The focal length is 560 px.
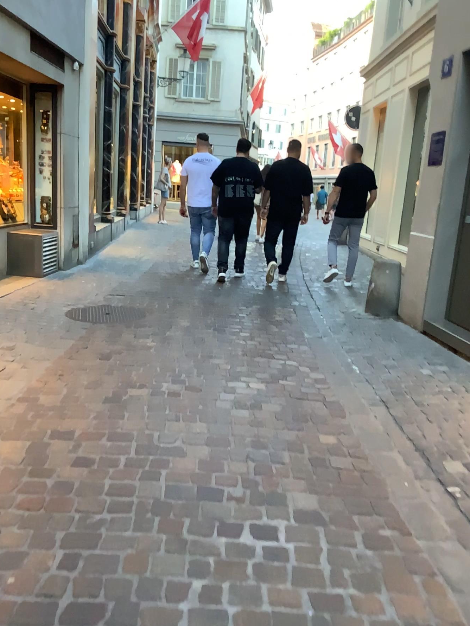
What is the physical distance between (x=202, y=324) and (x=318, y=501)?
8.63 feet

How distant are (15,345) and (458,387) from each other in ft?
10.1

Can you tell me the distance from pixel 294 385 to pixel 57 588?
219 cm

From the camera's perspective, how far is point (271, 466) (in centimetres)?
252

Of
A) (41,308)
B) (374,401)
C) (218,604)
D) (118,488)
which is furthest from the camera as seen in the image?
(41,308)

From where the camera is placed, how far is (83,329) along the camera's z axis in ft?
14.5

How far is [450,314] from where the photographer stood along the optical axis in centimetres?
461

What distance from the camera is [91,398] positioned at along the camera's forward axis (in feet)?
10.3

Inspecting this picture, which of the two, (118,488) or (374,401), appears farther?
(374,401)

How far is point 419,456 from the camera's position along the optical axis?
8.99 feet

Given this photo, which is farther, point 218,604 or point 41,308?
point 41,308

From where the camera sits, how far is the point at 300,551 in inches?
76.5

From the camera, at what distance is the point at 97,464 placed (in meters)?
2.43

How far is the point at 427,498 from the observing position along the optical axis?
7.68ft

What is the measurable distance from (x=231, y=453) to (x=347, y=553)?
78 centimetres

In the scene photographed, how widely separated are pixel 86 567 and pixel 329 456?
4.22 feet

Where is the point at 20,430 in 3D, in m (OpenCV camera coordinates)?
(-1.04, 0.57, 2.72)

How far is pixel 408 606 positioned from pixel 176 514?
0.85 m

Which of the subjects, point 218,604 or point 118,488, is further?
point 118,488

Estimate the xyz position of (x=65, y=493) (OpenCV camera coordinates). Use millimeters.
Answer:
(-661, 705, 2199)

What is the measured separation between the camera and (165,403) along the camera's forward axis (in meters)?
3.12

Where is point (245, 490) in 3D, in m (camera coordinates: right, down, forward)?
(0.04, 0.73, 2.31)

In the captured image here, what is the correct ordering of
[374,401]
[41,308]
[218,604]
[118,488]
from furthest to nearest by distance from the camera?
[41,308]
[374,401]
[118,488]
[218,604]
